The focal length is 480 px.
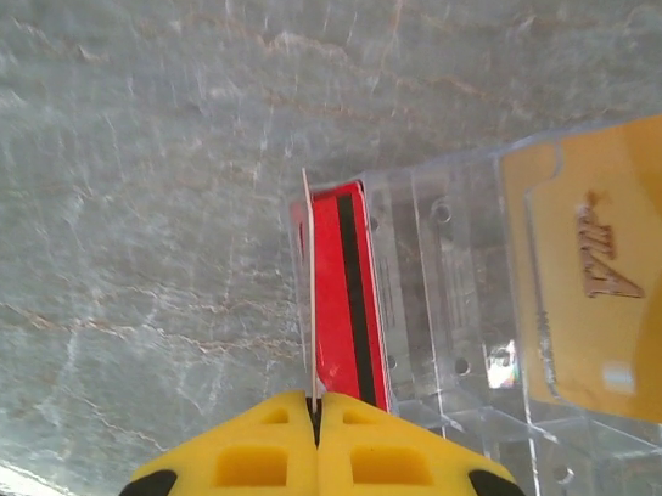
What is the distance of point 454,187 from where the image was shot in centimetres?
23.4

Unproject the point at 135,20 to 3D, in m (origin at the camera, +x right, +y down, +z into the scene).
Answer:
(-0.094, -0.110, 0.224)

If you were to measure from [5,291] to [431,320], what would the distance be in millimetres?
203

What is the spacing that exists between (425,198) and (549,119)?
3.09 inches

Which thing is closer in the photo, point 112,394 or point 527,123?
point 112,394

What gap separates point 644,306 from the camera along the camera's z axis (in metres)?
0.138

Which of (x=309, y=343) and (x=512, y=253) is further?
(x=309, y=343)

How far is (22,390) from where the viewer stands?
0.712 feet

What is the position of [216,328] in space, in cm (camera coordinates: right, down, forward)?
(-5.5, 3.9, 22.7)

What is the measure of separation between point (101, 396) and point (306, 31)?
202mm

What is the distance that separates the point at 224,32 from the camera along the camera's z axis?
22.8 centimetres

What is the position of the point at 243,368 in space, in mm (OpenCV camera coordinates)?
(-42, 58, 228)

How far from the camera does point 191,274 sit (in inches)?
8.88

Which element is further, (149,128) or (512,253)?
(149,128)

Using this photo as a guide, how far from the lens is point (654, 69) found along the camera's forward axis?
25.2 cm

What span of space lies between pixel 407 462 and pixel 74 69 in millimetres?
232

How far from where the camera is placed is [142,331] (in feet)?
0.732

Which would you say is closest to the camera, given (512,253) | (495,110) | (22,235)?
(512,253)

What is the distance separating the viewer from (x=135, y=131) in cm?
22.3

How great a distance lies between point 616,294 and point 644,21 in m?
0.191

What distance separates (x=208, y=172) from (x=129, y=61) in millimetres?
65

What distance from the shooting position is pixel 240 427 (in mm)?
76

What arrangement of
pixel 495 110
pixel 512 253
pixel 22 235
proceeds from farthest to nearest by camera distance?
pixel 495 110, pixel 22 235, pixel 512 253
